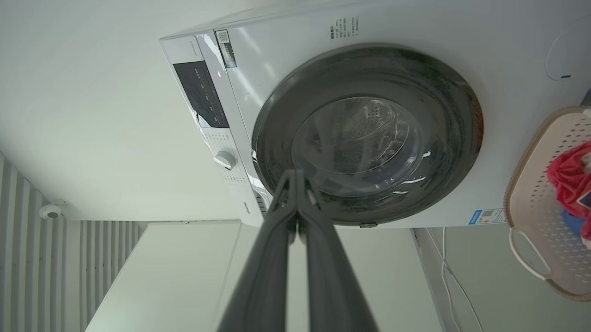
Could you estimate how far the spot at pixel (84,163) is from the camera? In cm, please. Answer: It's roughly 133.1 cm from the lens.
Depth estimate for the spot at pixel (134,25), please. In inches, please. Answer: The depth is 33.6 in.
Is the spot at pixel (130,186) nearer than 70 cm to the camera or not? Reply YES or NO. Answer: NO
